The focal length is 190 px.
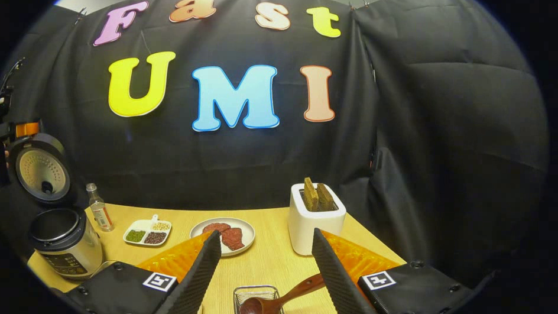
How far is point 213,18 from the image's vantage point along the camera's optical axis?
0.62 metres

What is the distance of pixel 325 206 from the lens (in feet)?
1.40

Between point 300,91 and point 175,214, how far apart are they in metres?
0.78

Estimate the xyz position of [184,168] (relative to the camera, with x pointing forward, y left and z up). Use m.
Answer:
(0.712, 0.389, -0.054)

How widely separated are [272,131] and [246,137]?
11.5 cm

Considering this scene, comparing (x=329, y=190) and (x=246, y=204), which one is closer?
(x=329, y=190)

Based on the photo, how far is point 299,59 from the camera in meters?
0.77

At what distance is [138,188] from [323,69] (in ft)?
3.47

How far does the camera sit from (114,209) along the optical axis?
54.6cm

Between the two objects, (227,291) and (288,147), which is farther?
(288,147)

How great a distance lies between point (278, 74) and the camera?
75.9 centimetres

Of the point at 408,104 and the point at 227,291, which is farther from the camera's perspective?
the point at 408,104

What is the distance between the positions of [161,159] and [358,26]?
4.454 ft

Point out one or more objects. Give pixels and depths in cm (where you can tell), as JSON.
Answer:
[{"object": "small bottle", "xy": [99, 208]}, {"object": "rice cooker", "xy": [64, 245]}, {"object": "wooden table", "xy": [271, 256], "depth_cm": 43.0}, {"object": "white chopstick holder", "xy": [316, 218], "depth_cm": 38.1}]

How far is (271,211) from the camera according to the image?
27.49 inches

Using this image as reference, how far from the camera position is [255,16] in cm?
68.3

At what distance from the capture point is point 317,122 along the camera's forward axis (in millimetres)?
840

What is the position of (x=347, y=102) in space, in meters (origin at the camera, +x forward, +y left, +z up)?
(0.854, -0.341, 0.299)
